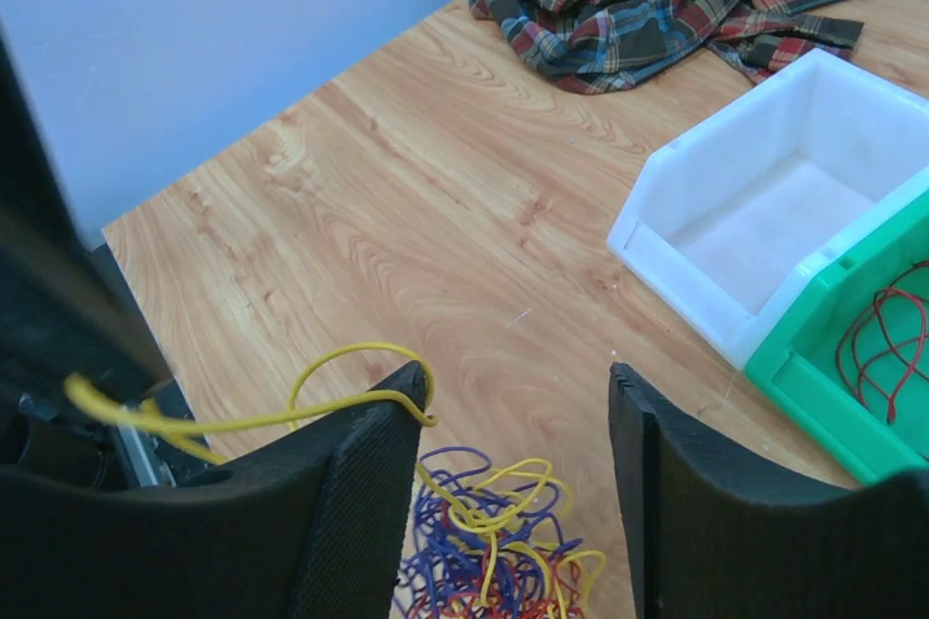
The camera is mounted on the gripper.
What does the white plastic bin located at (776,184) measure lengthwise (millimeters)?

~186 millimeters

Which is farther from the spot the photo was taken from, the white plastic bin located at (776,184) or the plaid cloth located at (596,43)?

the plaid cloth

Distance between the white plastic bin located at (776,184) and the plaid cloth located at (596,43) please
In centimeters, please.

~21.0 centimeters

